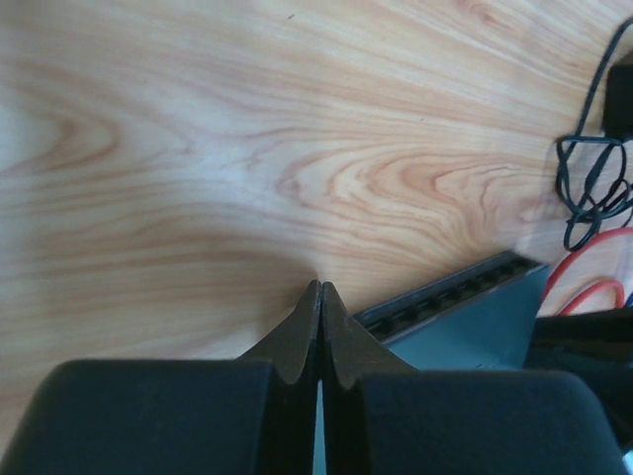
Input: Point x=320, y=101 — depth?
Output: Around 125 millimetres
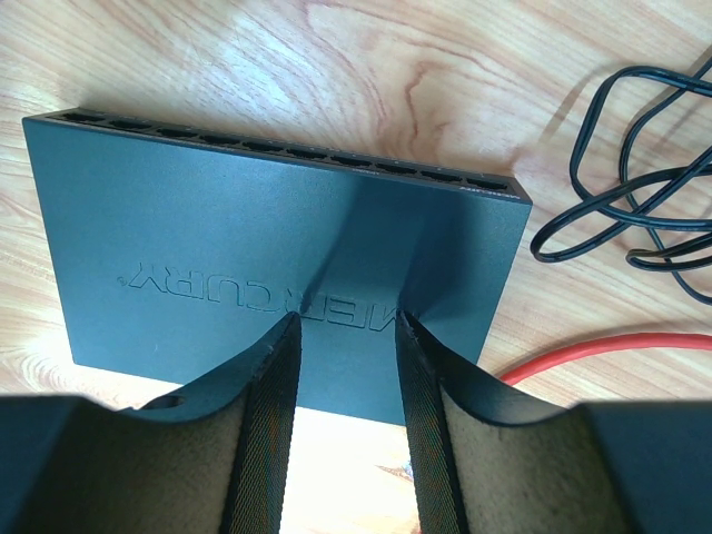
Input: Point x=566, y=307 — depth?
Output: Around 167 millimetres
